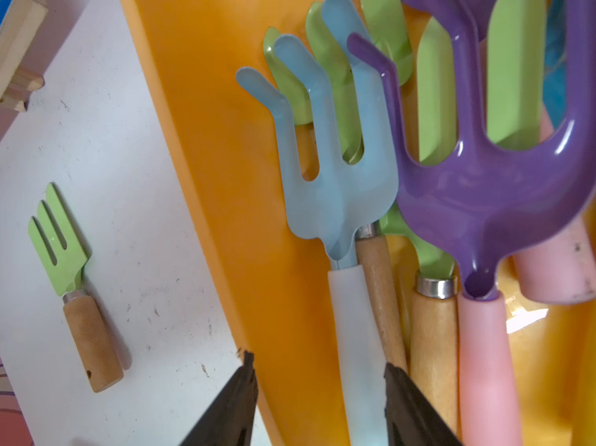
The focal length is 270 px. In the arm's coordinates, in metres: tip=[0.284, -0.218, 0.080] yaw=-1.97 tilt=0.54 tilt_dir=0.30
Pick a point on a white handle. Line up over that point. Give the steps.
White handle: pixel (364, 339)
Going straight down, the gripper lands at: (335, 350)
Error right in the picture ≈ 0.013 m
Error up in the picture ≈ 0.006 m
Picture right, in the arm's axes = (cos(yaw), sin(yaw)) = (cos(-1.97), sin(-1.97)) = (-0.389, -0.921)
Picture up, in the arm's axes = (-sin(yaw), cos(yaw)) = (0.921, -0.389)
Move = error right × picture right + error up × picture up = 0.013 × (-0.389, -0.921) + 0.006 × (0.921, -0.389) = (0.000, -0.014) m
New position = tip + move = (0.284, -0.218) + (0.000, -0.014) = (0.284, -0.232) m
Length of the move = √(0.000² + (-0.014)²) = 0.014 m
Lined up before the move (within 0.02 m)? 0.014 < 0.02, so yes
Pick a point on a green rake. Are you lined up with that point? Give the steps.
Green rake: pixel (59, 254)
Going straight down, the gripper lands at: (335, 350)
Error right in the picture ≈ -0.295 m
Error up in the picture ≈ 0.019 m
Picture right, in the arm's axes = (cos(yaw), sin(yaw)) = (cos(-1.97), sin(-1.97)) = (-0.389, -0.921)
Picture up, in the arm's axes = (-sin(yaw), cos(yaw)) = (0.921, -0.389)
Move = error right × picture right + error up × picture up = -0.295 × (-0.389, -0.921) + 0.019 × (0.921, -0.389) = (0.132, 0.264) m
New position = tip + move = (0.284, -0.218) + (0.132, 0.264) = (0.416, 0.046) m
Length of the move = √(0.132² + 0.264²) = 0.295 m
Lined up (within 0.02 m)? 0.295 ≥ 0.02, so no
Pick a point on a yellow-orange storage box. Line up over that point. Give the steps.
Yellow-orange storage box: pixel (224, 163)
Going straight down, the gripper lands at: (335, 350)
Error right in the picture ≈ -0.047 m
Error up in the picture ≈ 0.078 m
Picture right, in the arm's axes = (cos(yaw), sin(yaw)) = (cos(-1.97), sin(-1.97)) = (-0.389, -0.921)
Picture up, in the arm's axes = (-sin(yaw), cos(yaw)) = (0.921, -0.389)
Move = error right × picture right + error up × picture up = -0.047 × (-0.389, -0.921) + 0.078 × (0.921, -0.389) = (0.090, 0.013) m
New position = tip + move = (0.284, -0.218) + (0.090, 0.013) = (0.374, -0.205) m
Length of the move = √(0.090² + 0.013²) = 0.091 m
Lined up before the move (within 0.02 m)? 0.091 ≥ 0.02, so no
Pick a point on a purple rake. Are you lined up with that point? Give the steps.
Purple rake: pixel (491, 195)
Going straight down, the gripper lands at: (335, 350)
Error right in the picture ≈ 0.059 m
Error up in the picture ≈ 0.063 m
Picture right, in the arm's axes = (cos(yaw), sin(yaw)) = (cos(-1.97), sin(-1.97)) = (-0.389, -0.921)
Picture up, in the arm's axes = (-sin(yaw), cos(yaw)) = (0.921, -0.389)
Move = error right × picture right + error up × picture up = 0.059 × (-0.389, -0.921) + 0.063 × (0.921, -0.389) = (0.035, -0.079) m
New position = tip + move = (0.284, -0.218) + (0.035, -0.079) = (0.319, -0.297) m
Length of the move = √(0.035² + (-0.079)²) = 0.086 m
Lined up (within 0.02 m)? 0.086 ≥ 0.02, so no
